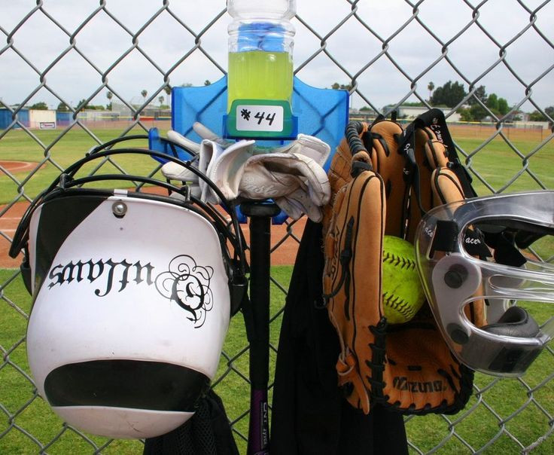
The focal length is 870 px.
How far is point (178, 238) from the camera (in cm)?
91.6
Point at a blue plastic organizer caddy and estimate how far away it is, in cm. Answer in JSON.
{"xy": [213, 109], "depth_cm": 110.6}
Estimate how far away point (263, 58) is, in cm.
103.1
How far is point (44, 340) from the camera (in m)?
0.889
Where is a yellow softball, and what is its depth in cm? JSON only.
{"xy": [400, 281], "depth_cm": 96.4}
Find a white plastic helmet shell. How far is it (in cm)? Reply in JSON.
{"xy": [124, 311], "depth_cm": 87.9}
